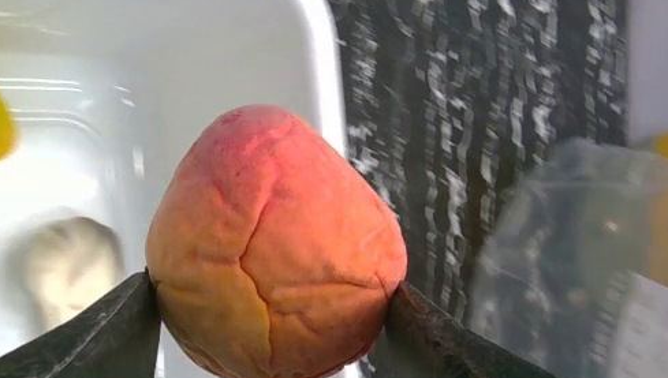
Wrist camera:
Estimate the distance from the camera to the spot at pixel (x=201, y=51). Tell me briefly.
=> Approximately 0.305 meters.
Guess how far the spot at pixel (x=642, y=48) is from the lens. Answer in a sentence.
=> The depth is 0.933 meters.
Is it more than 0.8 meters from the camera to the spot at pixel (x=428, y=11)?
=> Nope
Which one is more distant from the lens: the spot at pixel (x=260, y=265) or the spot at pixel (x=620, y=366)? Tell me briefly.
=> Probably the spot at pixel (x=620, y=366).
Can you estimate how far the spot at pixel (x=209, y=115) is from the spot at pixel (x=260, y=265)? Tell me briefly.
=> Best guess: 0.217 meters.
